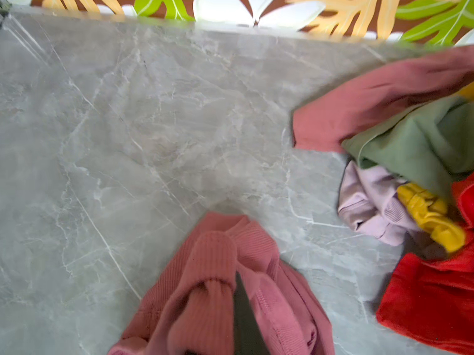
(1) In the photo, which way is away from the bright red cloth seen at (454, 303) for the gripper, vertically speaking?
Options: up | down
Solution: up
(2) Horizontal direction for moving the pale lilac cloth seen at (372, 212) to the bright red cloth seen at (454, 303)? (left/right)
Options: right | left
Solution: right
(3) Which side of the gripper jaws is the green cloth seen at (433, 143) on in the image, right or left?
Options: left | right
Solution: right
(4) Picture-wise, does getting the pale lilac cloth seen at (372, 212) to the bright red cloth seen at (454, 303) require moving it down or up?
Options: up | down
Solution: down
